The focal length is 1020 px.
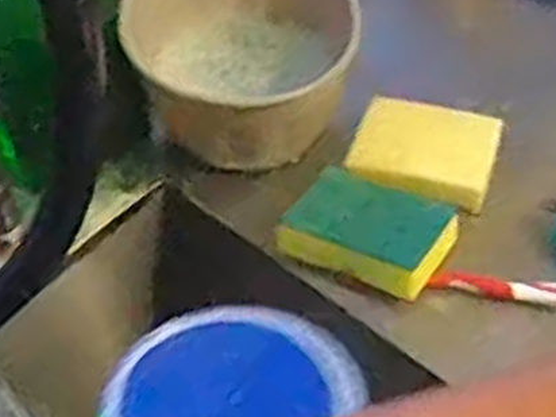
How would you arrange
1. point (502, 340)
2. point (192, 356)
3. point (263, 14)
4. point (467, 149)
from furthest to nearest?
point (263, 14) > point (467, 149) > point (502, 340) > point (192, 356)

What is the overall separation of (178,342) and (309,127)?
0.926ft

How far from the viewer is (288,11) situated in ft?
2.649

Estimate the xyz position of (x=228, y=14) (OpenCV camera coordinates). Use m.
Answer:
(-0.039, -0.155, 0.807)

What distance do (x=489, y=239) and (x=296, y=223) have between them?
17.4 cm

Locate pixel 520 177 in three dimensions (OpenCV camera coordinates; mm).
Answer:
(189, -24, 790)

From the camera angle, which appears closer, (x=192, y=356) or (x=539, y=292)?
(x=192, y=356)

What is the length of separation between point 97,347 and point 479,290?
0.690 m

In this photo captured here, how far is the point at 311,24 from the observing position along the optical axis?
2.627 ft

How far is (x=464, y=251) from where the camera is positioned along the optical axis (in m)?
0.790

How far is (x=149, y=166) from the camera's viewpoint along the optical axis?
2.457 ft

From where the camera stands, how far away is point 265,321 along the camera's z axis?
0.507 meters

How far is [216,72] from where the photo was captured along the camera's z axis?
2.495 feet

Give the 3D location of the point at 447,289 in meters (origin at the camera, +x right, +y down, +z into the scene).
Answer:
(0.113, 0.054, 0.681)

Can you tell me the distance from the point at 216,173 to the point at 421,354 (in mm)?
206

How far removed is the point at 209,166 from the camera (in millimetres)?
754

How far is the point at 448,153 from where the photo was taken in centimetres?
73.0

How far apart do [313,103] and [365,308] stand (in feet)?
0.481

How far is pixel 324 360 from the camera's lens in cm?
49.3

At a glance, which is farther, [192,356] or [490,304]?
[490,304]

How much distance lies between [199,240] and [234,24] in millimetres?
177

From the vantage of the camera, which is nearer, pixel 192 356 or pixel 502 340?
pixel 192 356

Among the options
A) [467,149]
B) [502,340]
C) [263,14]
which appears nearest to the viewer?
[502,340]
